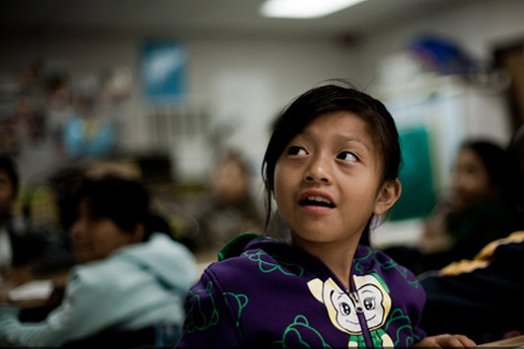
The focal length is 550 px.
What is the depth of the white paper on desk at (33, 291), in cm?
180.3
